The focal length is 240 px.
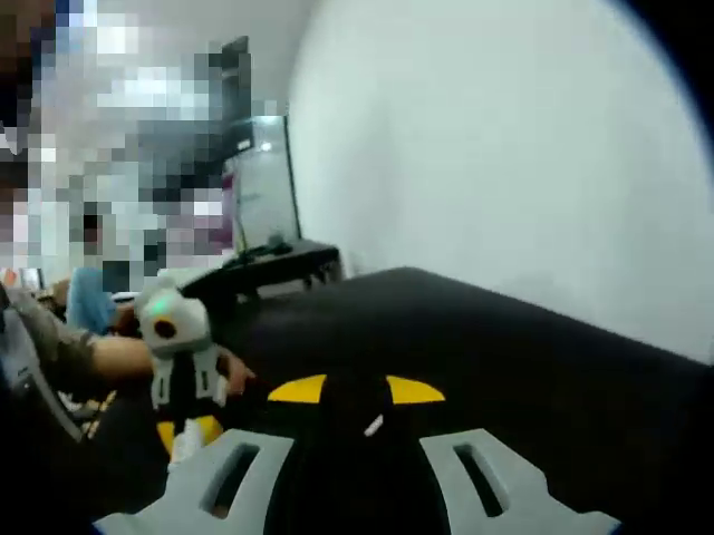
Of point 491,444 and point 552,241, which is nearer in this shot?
point 491,444

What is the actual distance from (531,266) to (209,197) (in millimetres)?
786

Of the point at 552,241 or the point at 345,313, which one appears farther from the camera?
the point at 345,313

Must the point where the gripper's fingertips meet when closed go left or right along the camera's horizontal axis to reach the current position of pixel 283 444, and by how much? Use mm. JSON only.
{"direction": "left", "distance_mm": 32}

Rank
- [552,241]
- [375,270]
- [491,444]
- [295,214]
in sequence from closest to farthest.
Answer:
[491,444]
[552,241]
[375,270]
[295,214]

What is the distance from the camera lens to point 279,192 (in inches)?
85.35

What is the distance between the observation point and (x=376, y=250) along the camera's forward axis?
0.870 m

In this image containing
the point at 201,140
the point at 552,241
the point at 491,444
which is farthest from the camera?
the point at 201,140

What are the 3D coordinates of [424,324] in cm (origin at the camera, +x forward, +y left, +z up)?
(33.4, -10.0, -8.2)

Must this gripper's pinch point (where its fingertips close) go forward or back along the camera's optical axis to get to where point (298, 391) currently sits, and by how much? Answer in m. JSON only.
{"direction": "back", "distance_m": 0.043}

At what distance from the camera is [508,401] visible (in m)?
0.157

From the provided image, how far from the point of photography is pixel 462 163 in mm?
406

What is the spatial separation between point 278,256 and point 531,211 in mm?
1164

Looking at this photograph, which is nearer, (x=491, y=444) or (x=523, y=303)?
(x=491, y=444)

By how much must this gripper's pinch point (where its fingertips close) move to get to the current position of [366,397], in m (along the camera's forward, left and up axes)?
(0.081, 0.002, -0.070)

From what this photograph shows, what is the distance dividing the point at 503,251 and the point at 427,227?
229 millimetres

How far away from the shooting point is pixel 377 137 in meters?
0.665

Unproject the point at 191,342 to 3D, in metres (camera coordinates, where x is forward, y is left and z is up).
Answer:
(0.192, 0.171, -0.076)

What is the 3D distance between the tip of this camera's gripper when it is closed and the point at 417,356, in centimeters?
15.5

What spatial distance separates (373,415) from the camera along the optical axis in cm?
18.3

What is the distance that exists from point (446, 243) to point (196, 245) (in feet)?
2.235

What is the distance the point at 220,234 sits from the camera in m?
0.562

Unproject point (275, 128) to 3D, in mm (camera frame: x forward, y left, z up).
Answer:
(2009, 842, 1450)

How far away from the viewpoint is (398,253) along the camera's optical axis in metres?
0.728

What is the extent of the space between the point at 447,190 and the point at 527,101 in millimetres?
270

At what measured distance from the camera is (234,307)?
528mm

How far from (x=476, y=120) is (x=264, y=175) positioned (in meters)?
2.220
